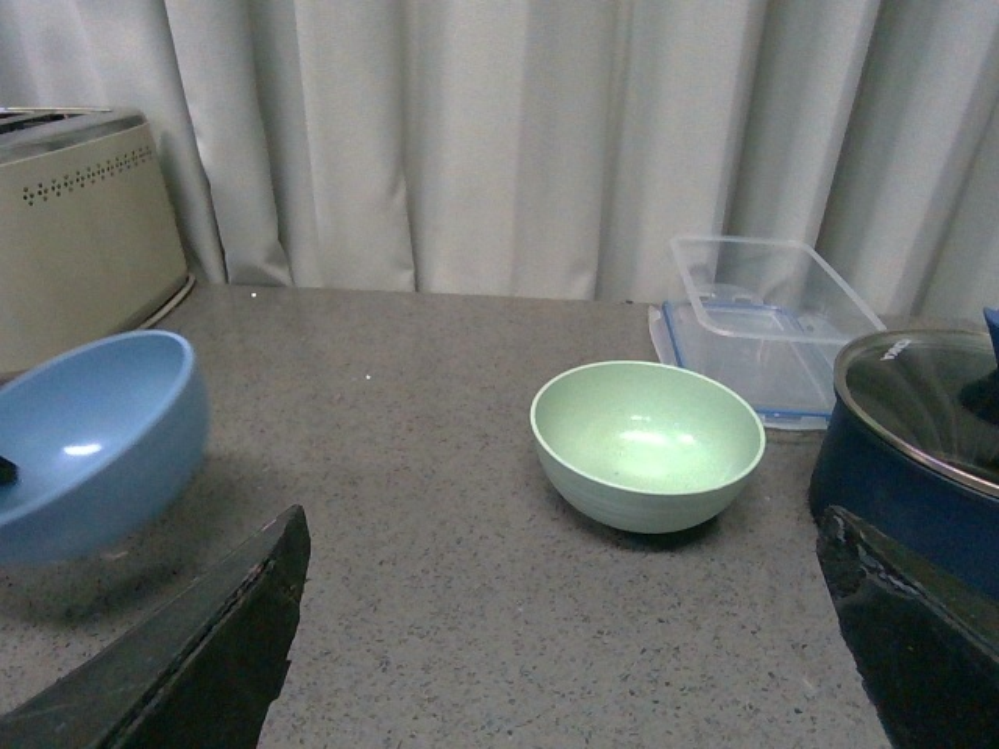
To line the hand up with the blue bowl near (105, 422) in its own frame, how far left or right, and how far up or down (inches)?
left 9.3 in; down 5.1 in
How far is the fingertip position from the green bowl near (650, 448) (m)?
approx. 0.335 m
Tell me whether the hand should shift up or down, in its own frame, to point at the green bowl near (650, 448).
down
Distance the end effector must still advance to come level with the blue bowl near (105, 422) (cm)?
approx. 22.1 cm
